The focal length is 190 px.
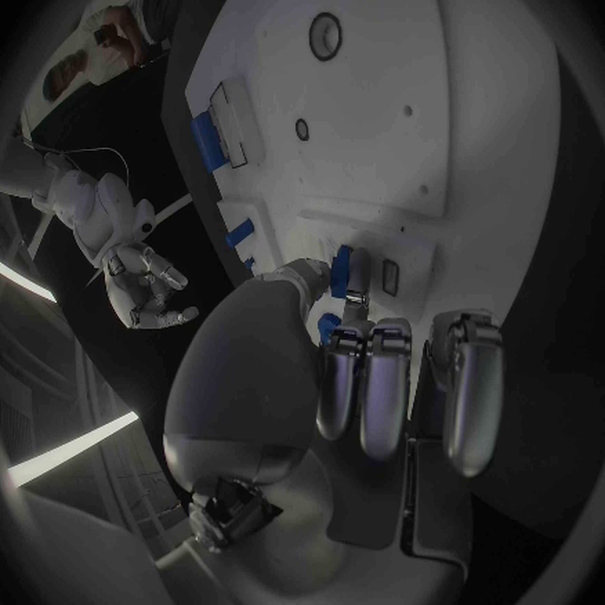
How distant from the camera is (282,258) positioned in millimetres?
242

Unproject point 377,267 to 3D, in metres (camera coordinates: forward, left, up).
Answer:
(0.122, -0.052, 0.020)

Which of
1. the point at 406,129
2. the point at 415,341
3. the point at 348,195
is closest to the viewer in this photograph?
the point at 406,129

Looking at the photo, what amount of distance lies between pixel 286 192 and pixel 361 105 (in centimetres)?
10.5

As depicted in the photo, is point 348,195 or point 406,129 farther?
point 348,195

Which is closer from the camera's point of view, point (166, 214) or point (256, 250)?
point (256, 250)

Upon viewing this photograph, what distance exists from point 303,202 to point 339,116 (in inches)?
3.06

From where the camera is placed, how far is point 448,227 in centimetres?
7.8

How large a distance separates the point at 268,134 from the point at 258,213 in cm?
7.7

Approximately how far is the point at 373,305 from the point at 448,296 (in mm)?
68

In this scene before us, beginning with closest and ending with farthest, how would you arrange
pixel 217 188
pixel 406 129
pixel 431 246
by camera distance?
pixel 406 129, pixel 431 246, pixel 217 188

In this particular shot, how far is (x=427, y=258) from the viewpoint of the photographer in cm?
9.0

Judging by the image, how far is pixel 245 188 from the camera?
0.219 meters

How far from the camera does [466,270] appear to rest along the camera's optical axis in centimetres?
8.0

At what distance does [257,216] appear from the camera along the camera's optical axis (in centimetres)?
20.6

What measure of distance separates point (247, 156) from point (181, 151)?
1.255 feet

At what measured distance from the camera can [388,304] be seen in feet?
0.431

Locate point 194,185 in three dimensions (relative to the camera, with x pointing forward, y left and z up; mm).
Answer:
(416, 290, 248)

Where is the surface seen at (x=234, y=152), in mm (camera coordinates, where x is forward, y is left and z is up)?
(157, 69, 119)

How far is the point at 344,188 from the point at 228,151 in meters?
0.138

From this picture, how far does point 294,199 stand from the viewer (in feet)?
0.534

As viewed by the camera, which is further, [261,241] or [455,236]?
[261,241]

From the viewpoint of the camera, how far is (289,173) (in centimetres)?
14.8
